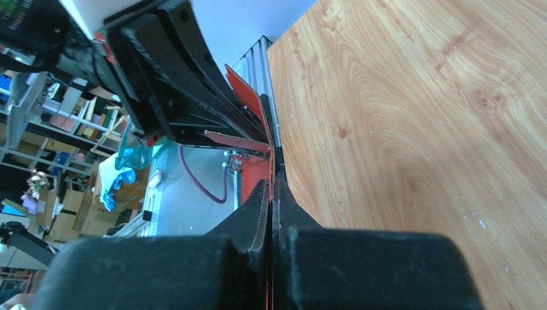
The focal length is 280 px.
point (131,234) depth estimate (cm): 83.0
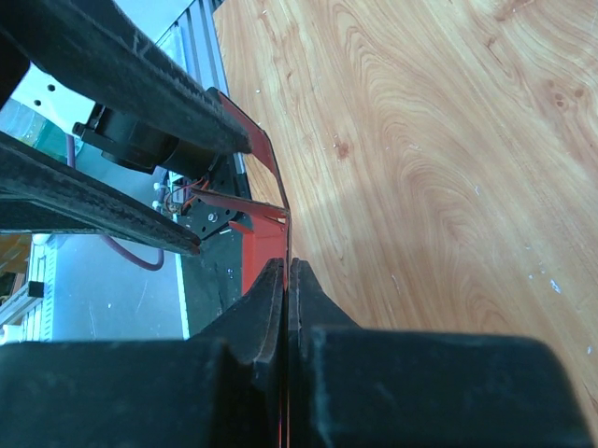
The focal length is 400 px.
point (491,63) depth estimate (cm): 30.2
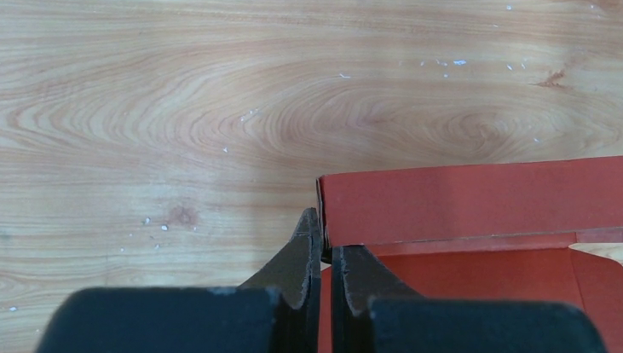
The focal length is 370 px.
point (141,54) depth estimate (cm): 20.7
